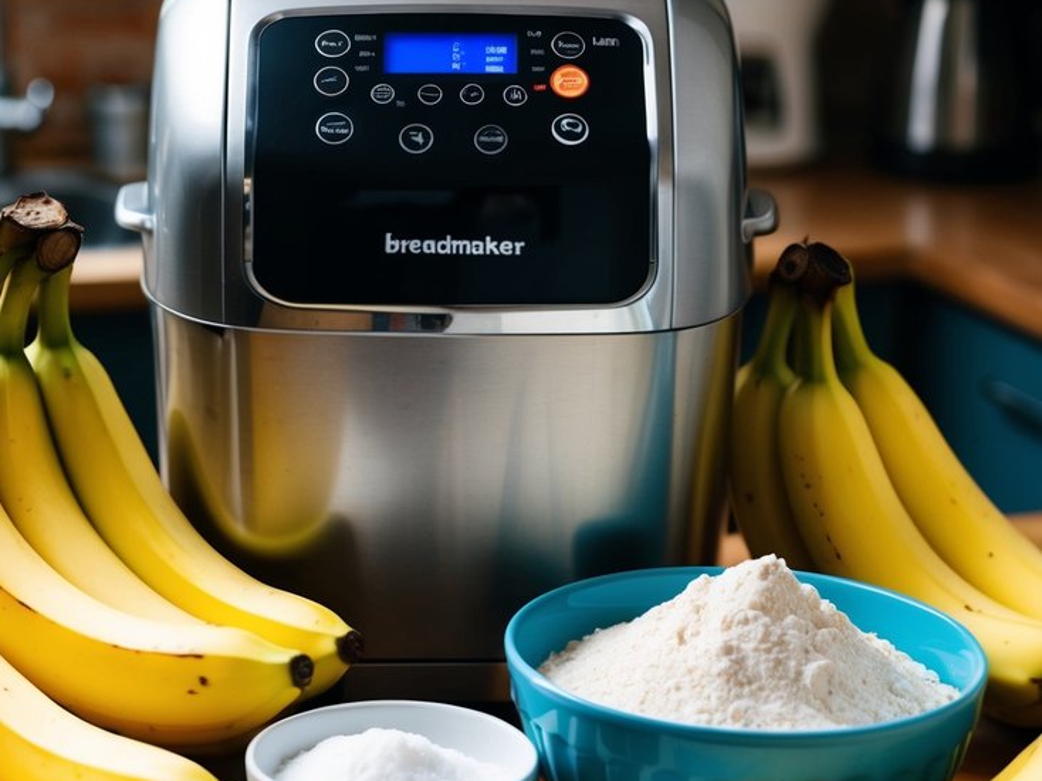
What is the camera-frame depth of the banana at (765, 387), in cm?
102.0
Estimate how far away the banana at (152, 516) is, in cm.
92.5
